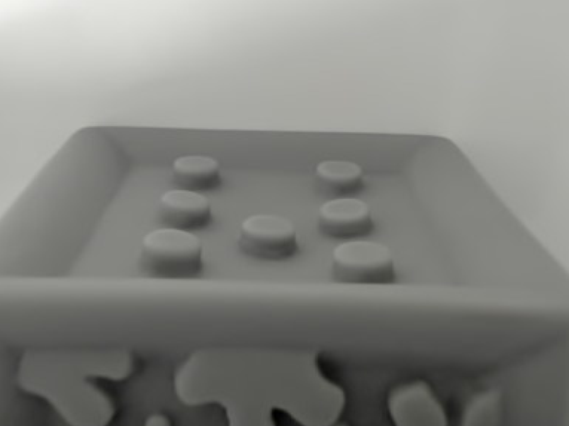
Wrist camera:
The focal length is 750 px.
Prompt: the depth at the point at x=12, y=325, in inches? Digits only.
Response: 2.7

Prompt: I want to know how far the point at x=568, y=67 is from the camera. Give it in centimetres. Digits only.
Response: 10.9

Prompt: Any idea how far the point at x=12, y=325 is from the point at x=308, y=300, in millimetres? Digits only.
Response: 27

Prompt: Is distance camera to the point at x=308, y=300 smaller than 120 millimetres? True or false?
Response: True.

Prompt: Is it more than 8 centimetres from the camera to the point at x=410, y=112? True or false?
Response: True.

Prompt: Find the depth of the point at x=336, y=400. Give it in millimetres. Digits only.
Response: 71

